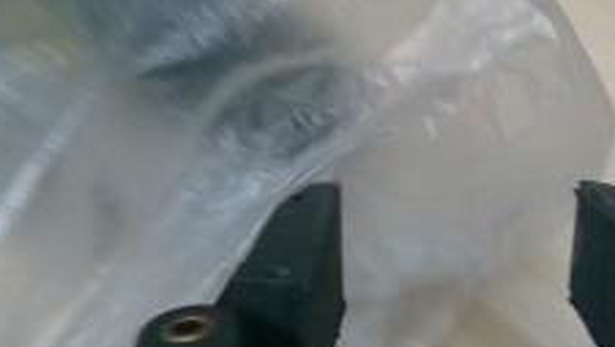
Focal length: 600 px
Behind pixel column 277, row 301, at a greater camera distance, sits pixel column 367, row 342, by 11.7cm.
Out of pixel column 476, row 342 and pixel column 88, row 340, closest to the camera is pixel column 476, row 342.
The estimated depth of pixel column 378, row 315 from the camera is 19.1cm.
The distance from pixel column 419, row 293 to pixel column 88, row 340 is 11.5cm.
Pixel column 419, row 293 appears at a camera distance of 19.1cm.
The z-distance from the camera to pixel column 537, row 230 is 19.3cm.
